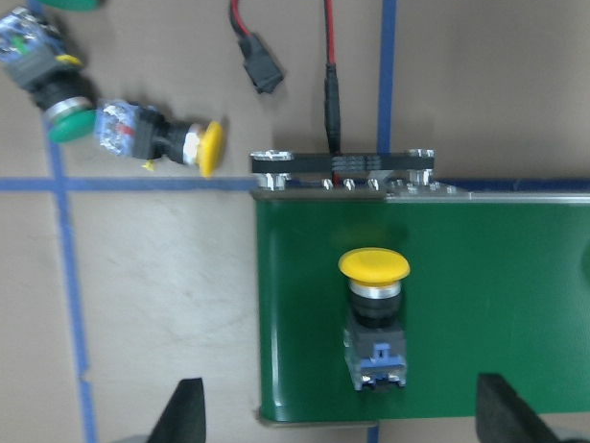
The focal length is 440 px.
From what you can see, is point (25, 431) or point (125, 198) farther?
point (25, 431)

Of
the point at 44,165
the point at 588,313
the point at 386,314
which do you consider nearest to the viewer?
the point at 386,314

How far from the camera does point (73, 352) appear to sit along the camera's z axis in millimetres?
356

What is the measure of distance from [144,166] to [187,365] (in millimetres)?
165

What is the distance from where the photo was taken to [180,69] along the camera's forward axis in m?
0.313

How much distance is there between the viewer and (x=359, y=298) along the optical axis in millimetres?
261

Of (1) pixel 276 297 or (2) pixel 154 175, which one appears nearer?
(1) pixel 276 297

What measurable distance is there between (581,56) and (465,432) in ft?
1.055

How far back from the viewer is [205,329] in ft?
1.169

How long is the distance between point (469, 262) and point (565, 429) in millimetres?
235

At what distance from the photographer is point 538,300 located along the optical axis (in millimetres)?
288

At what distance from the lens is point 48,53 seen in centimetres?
28.1

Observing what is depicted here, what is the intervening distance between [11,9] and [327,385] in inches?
12.91

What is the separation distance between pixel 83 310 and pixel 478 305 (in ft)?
0.953

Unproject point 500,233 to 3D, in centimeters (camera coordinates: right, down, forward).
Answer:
(12.9, 0.7, 27.7)

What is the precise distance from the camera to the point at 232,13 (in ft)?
0.993

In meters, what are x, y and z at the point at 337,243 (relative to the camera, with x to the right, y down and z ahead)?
(0.026, 0.014, 0.272)

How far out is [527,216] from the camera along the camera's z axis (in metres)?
0.275

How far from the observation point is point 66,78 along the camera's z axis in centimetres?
29.2

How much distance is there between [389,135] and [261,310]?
0.518 ft

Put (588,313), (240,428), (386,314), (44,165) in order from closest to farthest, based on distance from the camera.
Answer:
(386,314)
(588,313)
(44,165)
(240,428)

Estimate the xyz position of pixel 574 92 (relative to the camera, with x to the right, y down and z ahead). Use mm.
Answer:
(209, -96, 329)

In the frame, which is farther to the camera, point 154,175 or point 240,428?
point 240,428
